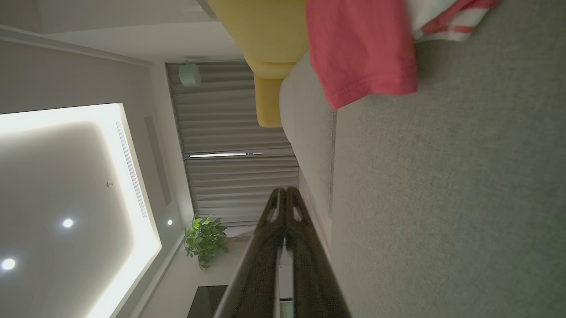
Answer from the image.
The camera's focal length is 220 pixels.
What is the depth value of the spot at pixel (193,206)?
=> 408.4 cm
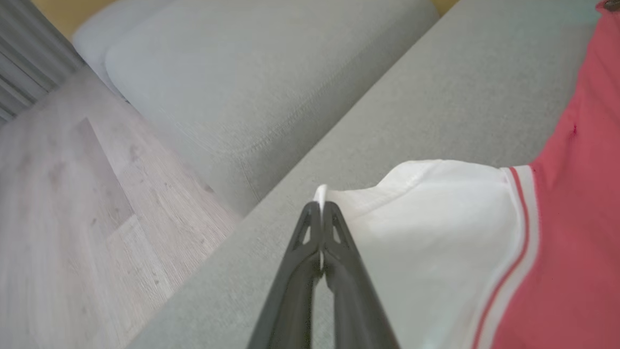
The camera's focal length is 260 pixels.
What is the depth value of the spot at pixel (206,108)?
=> 46.0 cm
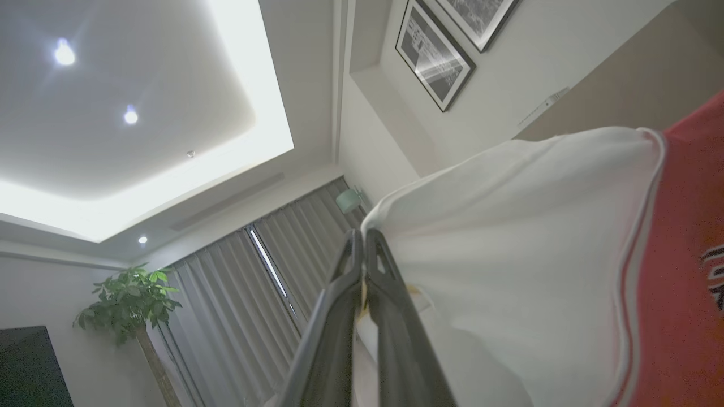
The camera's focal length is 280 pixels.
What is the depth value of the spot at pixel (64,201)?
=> 220.3 cm
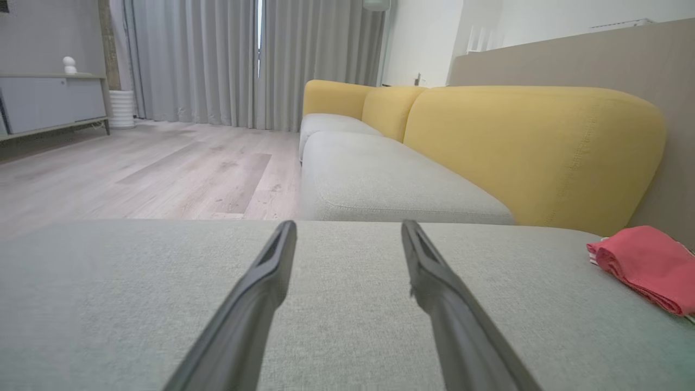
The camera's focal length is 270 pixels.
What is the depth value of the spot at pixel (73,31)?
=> 210.8 cm
